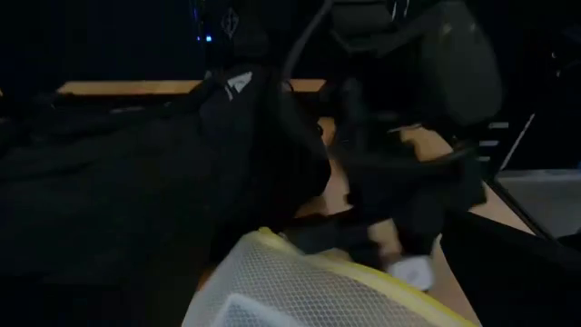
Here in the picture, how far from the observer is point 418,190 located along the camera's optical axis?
8.10 inches

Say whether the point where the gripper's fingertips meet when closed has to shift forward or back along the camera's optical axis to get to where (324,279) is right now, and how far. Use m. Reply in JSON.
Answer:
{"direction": "forward", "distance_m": 0.104}

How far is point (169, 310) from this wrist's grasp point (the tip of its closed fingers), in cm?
5.7

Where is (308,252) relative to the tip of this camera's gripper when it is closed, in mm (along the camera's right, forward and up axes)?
(2, 115, -46)

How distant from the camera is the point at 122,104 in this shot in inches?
21.63

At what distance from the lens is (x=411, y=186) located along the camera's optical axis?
21.1 centimetres

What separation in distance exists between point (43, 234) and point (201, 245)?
9.64 inches

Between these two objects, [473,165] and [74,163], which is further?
[74,163]

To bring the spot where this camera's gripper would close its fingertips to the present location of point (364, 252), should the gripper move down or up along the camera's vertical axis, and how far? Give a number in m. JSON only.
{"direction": "down", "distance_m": 0.051}

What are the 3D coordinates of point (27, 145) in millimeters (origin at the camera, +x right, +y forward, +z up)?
(-320, 351, 25)

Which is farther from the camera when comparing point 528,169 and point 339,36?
point 528,169

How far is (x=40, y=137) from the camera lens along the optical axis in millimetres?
365

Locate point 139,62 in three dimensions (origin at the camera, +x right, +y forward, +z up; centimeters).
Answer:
(-62.5, 119.0, 42.4)

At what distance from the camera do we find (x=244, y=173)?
0.991 feet

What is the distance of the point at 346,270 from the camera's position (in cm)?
21.3

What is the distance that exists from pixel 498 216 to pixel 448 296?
16.0 cm

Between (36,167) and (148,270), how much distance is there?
1.146ft

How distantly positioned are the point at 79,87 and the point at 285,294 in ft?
2.146

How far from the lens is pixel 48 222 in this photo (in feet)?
0.847

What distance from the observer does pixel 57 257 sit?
238 mm

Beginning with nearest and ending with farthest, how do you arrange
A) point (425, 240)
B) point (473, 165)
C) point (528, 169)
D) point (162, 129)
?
point (473, 165)
point (425, 240)
point (162, 129)
point (528, 169)

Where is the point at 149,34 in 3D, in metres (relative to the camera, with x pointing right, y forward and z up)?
(-0.562, 1.143, 0.519)

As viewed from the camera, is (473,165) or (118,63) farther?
(118,63)

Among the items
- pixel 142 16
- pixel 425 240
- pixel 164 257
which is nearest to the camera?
pixel 164 257

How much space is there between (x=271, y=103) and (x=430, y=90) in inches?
6.95

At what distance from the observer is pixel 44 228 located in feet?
0.834
